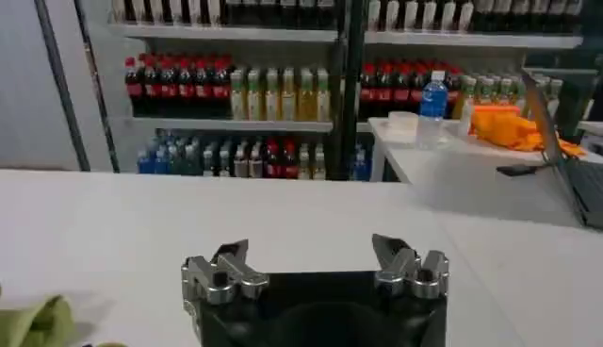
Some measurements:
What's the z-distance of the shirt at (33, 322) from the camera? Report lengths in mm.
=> 287
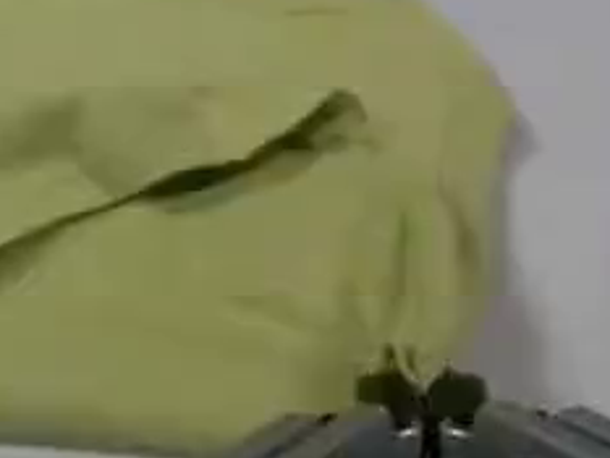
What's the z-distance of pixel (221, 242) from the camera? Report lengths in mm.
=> 276
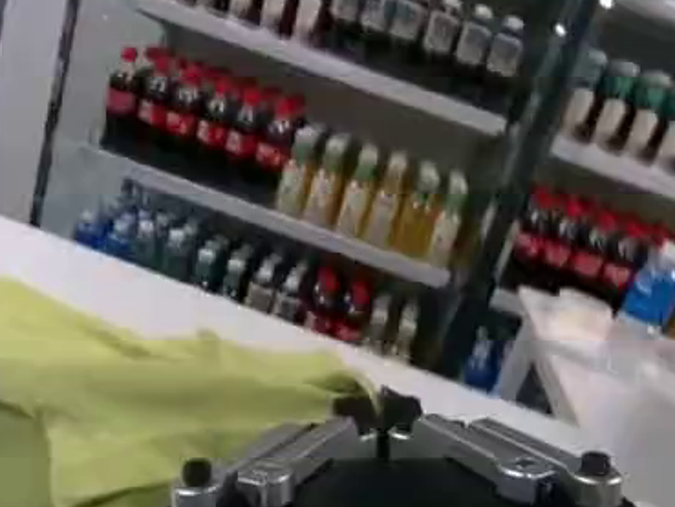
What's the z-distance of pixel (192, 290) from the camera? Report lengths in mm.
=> 671
